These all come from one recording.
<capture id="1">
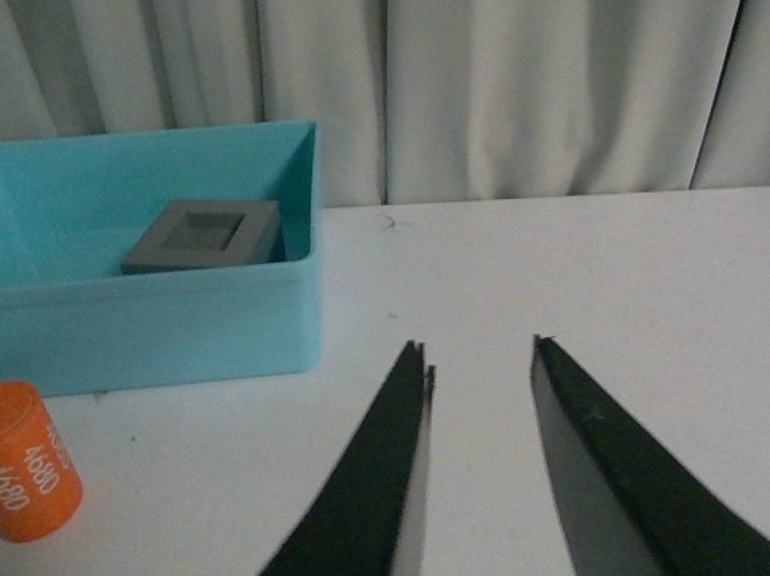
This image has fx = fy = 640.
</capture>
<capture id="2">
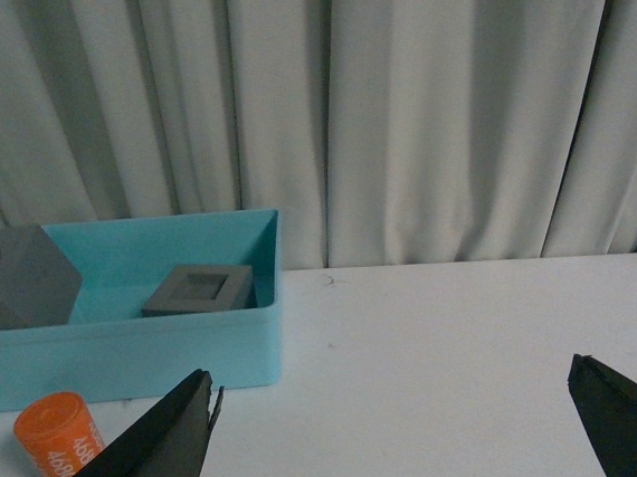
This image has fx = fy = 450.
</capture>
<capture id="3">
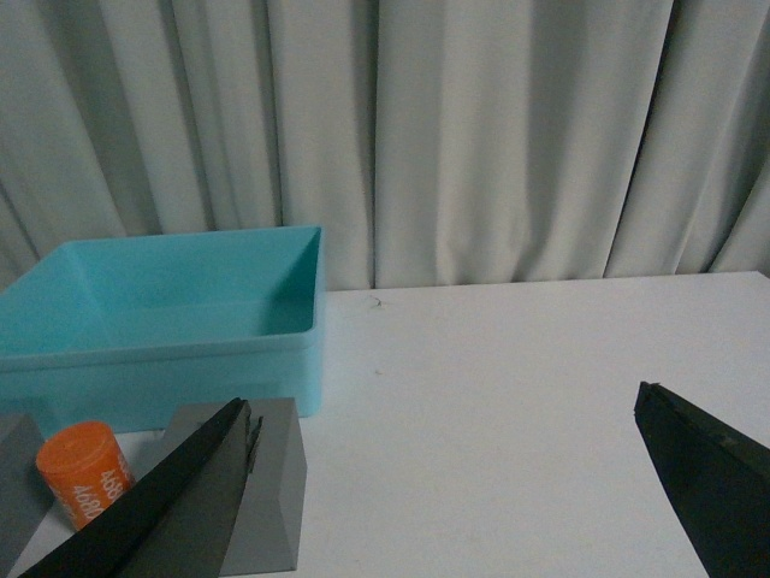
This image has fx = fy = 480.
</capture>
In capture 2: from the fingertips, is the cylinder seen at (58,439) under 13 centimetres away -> Nope
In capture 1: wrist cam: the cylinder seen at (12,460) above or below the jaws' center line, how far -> 19.9 centimetres down
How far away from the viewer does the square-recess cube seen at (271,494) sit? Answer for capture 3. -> 28.9 centimetres
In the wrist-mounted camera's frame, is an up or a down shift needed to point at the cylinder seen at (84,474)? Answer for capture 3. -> Down
